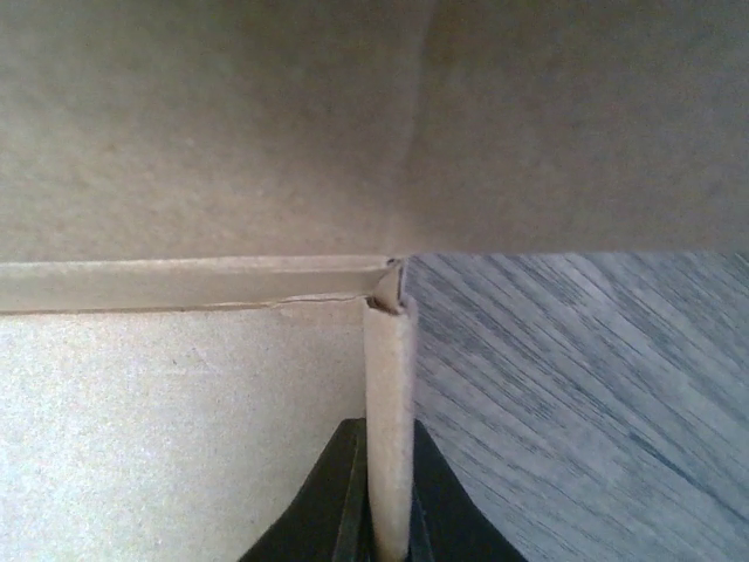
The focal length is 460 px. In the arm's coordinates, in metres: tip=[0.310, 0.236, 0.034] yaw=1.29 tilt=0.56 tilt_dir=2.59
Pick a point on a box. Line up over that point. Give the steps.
Box: at (222, 169)
Going straight down, the gripper lands at: (379, 445)
Offset right in the picture ≈ -0.035 m
Offset up in the picture ≈ 0.062 m
Picture right, in the arm's axes = (cos(yaw), sin(yaw)) = (cos(1.29), sin(1.29)) = (0.277, 0.961)
Picture up, in the arm's axes = (-sin(yaw), cos(yaw)) = (-0.961, 0.277)
Move = offset right × picture right + offset up × picture up = -0.035 × (0.277, 0.961) + 0.062 × (-0.961, 0.277) = (-0.069, -0.016) m
Goal = tip + move = (0.310, 0.236) + (-0.069, -0.016) = (0.241, 0.220) m
Distance to move = √((-0.069)² + (-0.016)²) = 0.071 m
Lined up already (within 0.02 m)? 0.071 ≥ 0.02, so no
